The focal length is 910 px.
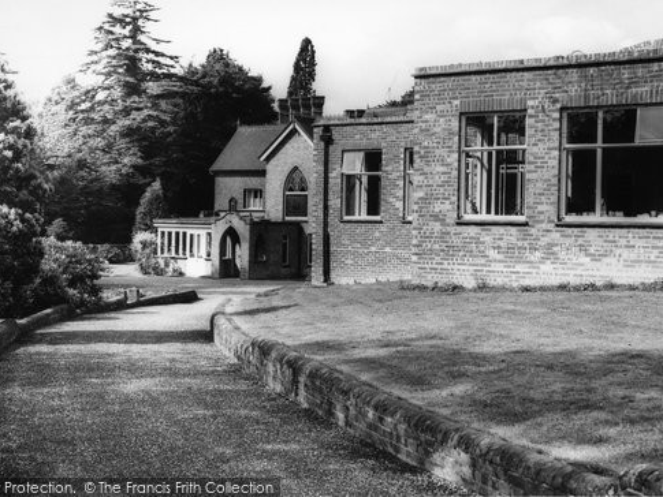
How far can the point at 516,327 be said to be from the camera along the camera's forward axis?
39.4ft

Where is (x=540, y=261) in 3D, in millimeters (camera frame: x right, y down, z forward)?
(3986, 247, 17449)

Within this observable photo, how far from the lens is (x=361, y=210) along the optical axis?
2712cm

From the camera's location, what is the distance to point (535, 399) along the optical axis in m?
7.52

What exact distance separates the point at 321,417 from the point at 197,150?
5482cm

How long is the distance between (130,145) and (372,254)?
1252 inches

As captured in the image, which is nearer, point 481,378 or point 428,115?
point 481,378

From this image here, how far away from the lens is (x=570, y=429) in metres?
6.53

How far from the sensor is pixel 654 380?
314 inches

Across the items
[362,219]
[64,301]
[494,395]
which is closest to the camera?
[494,395]

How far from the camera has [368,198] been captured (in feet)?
88.5

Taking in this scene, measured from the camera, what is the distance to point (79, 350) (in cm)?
1420

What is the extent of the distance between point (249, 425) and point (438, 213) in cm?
1081

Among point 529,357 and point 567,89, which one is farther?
point 567,89

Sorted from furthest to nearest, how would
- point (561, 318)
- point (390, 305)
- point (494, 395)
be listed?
point (390, 305) → point (561, 318) → point (494, 395)

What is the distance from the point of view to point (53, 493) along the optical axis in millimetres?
6235

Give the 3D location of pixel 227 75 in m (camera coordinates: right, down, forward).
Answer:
(-6.86, -11.41, 60.13)

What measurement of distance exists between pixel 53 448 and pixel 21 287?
1345 centimetres

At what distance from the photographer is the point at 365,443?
7.57 meters

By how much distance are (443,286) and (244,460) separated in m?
11.7

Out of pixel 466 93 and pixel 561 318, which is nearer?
pixel 561 318

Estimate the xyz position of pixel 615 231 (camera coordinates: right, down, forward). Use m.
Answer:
(5.18, -0.31, 16.68)

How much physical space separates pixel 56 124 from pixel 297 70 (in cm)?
3225
